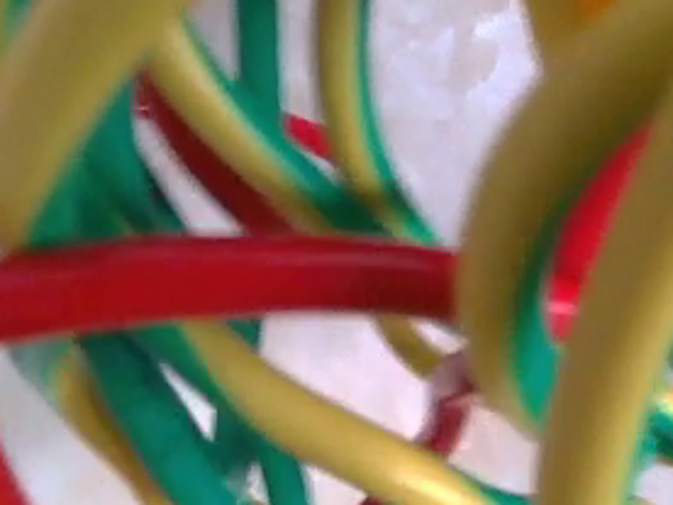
I'd like the distance from the camera to the spot at pixel <557, 442>. Report lengths in metres.
Answer:
0.041 m
distance the spot at pixel <381, 50> and the spot at pixel <327, 372>
Report lengths in metres.
Answer:
0.091 m
Depth of the spot at pixel <557, 208> from the viewer? Report lengths in metres.
Answer:
0.043 m
How much depth separates the spot at pixel <274, 296> from the spot at pixel <437, 79>? Report lengths in metres.
Answer:
0.218 m
Which object has the greater depth, the spot at pixel <118, 40> or the spot at pixel <381, 50>?
Answer:
the spot at pixel <381, 50>
I'd like the distance from the camera to the spot at pixel <327, 372>. Report lengths in metres.
Answer:
0.213 m
how far between the spot at pixel <557, 208> and the spot at pixel <274, 296>
Report lengths in metres.
Answer:
0.014 m
